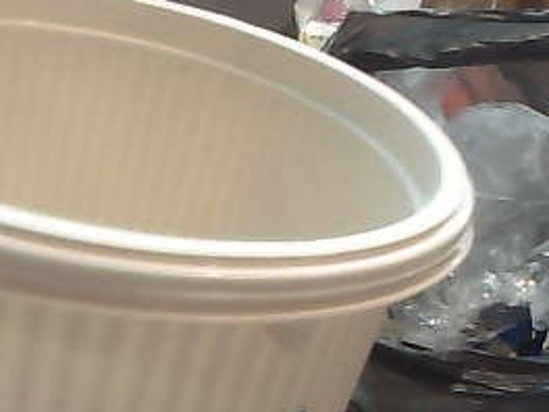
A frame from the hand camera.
what is distance of the point at (269, 394) to the camera
[A] 268 millimetres
[B] 148 millimetres
Answer:
[A]
Which is further off, the point at (242, 142) or the point at (460, 319)?
[A] the point at (242, 142)
[B] the point at (460, 319)
Answer:
[B]
Which is nearer in depth, the point at (404, 78) or the point at (373, 336)?
[A] the point at (373, 336)
[B] the point at (404, 78)
Answer:
[A]
What is the distance between the camera and the point at (342, 177)?
[A] 387 millimetres
[B] 185 millimetres
Answer:
[A]
How much distance separates the camera from the point at (140, 146)?
[A] 692 millimetres
[B] 430 millimetres
Answer:
[B]
